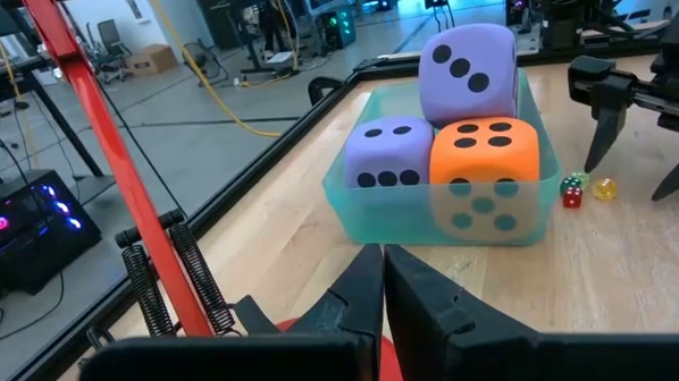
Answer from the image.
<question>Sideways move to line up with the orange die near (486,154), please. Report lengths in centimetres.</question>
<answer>Just about 9.1 cm to the right.</answer>
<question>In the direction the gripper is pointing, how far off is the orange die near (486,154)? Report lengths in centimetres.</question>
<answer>Approx. 16.6 cm.</answer>
